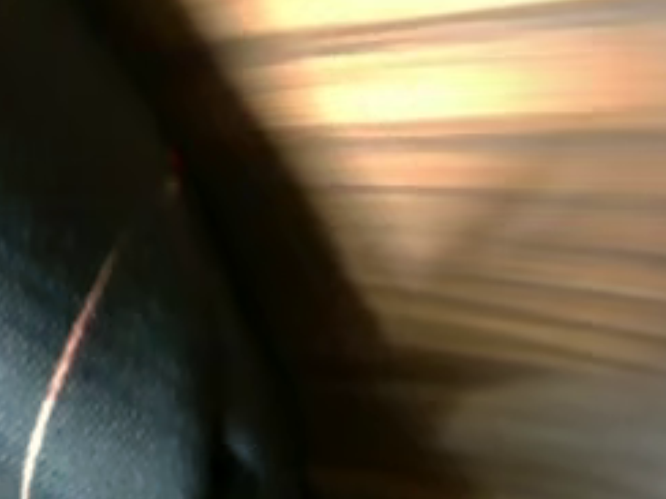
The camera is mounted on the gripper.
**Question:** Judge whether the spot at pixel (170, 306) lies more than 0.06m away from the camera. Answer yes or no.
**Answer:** Yes.

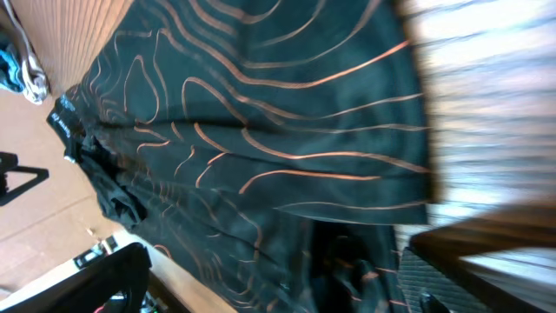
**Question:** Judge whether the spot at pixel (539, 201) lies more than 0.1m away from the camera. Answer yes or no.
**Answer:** No.

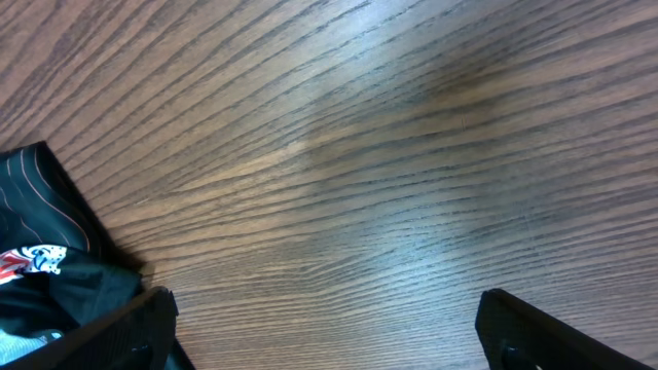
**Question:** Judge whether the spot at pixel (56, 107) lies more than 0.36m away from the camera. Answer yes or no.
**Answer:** No.

